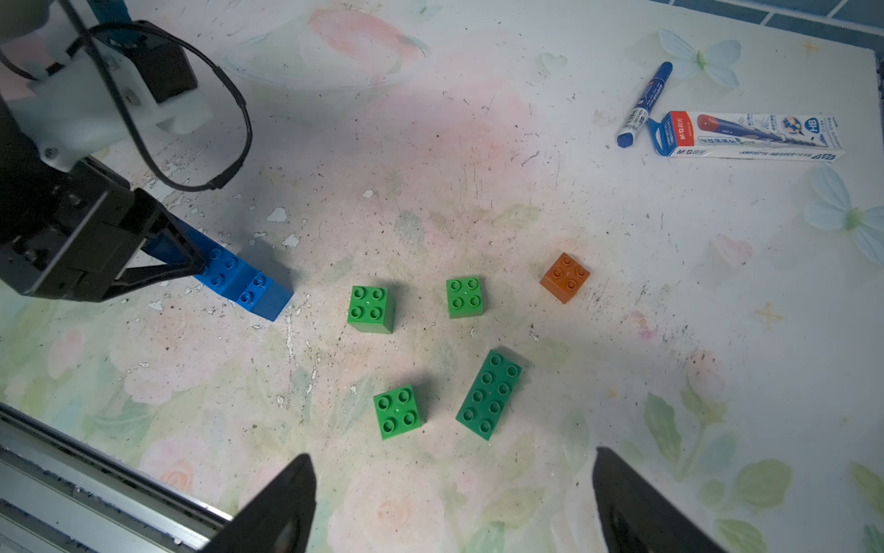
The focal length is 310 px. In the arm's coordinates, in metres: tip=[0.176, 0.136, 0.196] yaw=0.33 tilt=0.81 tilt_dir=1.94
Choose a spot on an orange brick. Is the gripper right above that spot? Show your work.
Orange brick: pixel (566, 275)
Where the gripper would land: (455, 424)
Offset right in the image ≈ 0.104 m
Offset up in the image ≈ 0.122 m
Image right, in the arm's axes = (cos(yaw), sin(yaw)) = (cos(0.33), sin(0.33)) = (0.946, 0.324)
Image up, in the arm's axes = (-sin(yaw), cos(yaw)) = (-0.324, 0.946)
Move = offset right × image right + offset up × image up = 0.104 × (0.946, 0.324) + 0.122 × (-0.324, 0.946) = (0.059, 0.149) m
New position = tip + move = (0.176, 0.136) + (0.059, 0.149) = (0.235, 0.285) m
Length of the move = √(0.059² + 0.149²) = 0.160 m
Lined up (within 0.02 m)? 0.160 ≥ 0.02, so no
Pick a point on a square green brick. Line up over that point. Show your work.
Square green brick: pixel (397, 411)
Where the gripper would land: (455, 424)
Offset right in the image ≈ -0.044 m
Offset up in the image ≈ 0.010 m
Image right, in the arm's axes = (cos(yaw), sin(yaw)) = (cos(0.33), sin(0.33)) = (0.946, 0.324)
Image up, in the arm's axes = (-sin(yaw), cos(yaw)) = (-0.324, 0.946)
Move = offset right × image right + offset up × image up = -0.044 × (0.946, 0.324) + 0.010 × (-0.324, 0.946) = (-0.045, -0.005) m
New position = tip + move = (0.176, 0.136) + (-0.045, -0.005) = (0.131, 0.131) m
Length of the move = √((-0.045)² + (-0.005)²) = 0.045 m
Already lined up (within 0.02 m)? 0.045 ≥ 0.02, so no
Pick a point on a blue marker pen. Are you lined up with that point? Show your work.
Blue marker pen: pixel (646, 102)
Where the gripper would land: (455, 424)
Offset right in the image ≈ 0.213 m
Offset up in the image ≈ 0.313 m
Image right, in the arm's axes = (cos(yaw), sin(yaw)) = (cos(0.33), sin(0.33)) = (0.946, 0.324)
Image up, in the arm's axes = (-sin(yaw), cos(yaw)) = (-0.324, 0.946)
Move = offset right × image right + offset up × image up = 0.213 × (0.946, 0.324) + 0.313 × (-0.324, 0.946) = (0.100, 0.365) m
New position = tip + move = (0.176, 0.136) + (0.100, 0.365) = (0.276, 0.501) m
Length of the move = √(0.100² + 0.365²) = 0.378 m
Lined up (within 0.02 m)? 0.378 ≥ 0.02, so no
